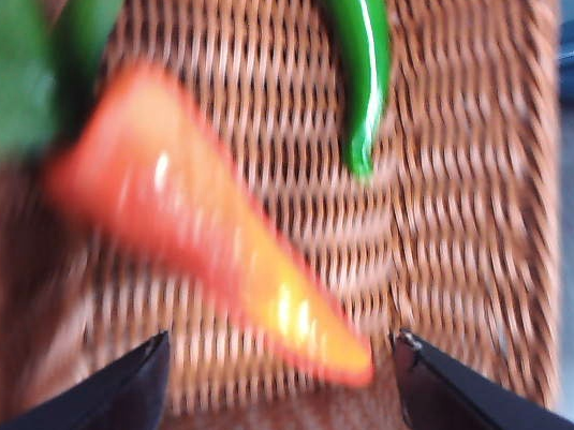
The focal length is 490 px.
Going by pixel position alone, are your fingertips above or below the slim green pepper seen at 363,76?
Below.
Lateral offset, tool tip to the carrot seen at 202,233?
22 millimeters to the left.
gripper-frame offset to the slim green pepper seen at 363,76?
31 millimeters to the right, then 68 millimeters up, then 90 millimeters forward.
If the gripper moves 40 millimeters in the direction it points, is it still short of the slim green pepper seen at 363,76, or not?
Yes.
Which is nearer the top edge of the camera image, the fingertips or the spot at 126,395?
The fingertips.
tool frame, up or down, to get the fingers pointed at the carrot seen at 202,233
Up.
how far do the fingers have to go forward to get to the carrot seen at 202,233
10 millimeters.
